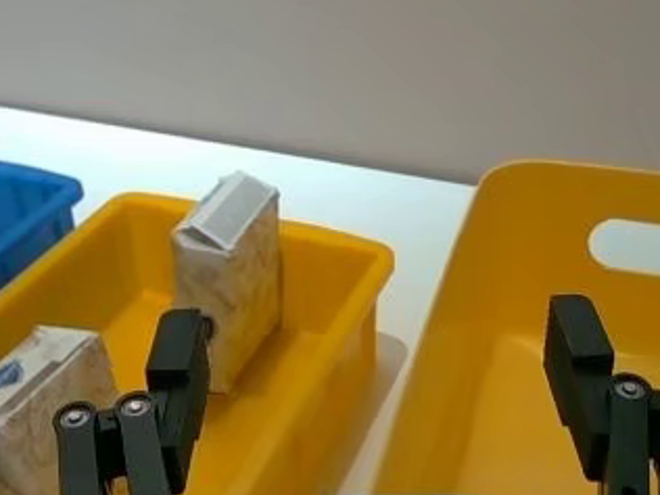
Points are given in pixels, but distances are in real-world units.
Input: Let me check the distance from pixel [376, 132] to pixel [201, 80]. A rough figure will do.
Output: Looks like 0.16 metres.
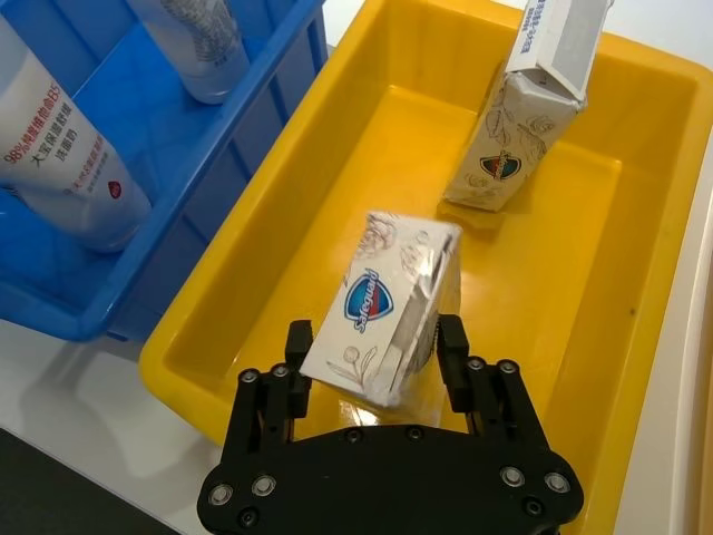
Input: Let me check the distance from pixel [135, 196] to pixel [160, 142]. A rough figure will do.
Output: Looks like 0.07 metres.
